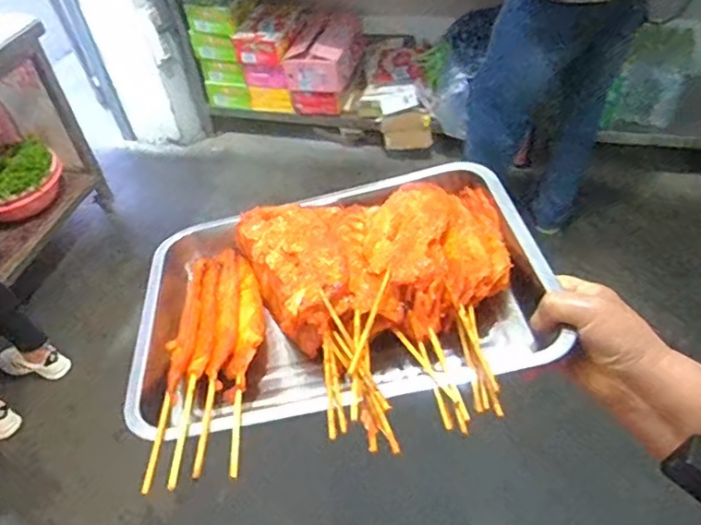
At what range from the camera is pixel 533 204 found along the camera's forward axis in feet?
7.061

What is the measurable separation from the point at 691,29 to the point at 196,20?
2.074 metres

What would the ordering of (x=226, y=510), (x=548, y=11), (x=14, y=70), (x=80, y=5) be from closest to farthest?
(x=226, y=510) < (x=548, y=11) < (x=14, y=70) < (x=80, y=5)

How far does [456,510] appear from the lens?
1350 mm

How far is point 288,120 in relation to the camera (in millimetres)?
2679

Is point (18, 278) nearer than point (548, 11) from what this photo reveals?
No

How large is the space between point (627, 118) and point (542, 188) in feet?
1.642

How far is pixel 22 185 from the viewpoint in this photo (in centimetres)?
201.5

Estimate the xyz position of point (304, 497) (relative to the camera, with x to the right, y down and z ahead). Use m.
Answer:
(-0.115, 0.585, 1.415)

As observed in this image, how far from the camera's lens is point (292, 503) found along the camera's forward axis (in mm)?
1414

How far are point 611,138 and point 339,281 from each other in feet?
7.269

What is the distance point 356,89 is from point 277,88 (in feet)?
1.180

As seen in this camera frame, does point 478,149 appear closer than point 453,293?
No

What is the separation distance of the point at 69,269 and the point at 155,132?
0.948 m

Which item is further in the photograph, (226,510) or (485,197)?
(226,510)

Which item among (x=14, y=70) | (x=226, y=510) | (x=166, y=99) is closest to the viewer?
(x=226, y=510)

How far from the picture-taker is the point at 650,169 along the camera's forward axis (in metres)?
2.478

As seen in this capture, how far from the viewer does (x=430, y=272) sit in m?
0.462

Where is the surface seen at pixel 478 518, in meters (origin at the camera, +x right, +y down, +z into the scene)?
(0.300, 0.598, 1.335)

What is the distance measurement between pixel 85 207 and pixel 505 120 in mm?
1699

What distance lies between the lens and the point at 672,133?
2.289 metres

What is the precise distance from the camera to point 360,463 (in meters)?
1.426

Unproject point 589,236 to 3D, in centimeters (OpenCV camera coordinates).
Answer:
(88.0, -9.5, 210.5)
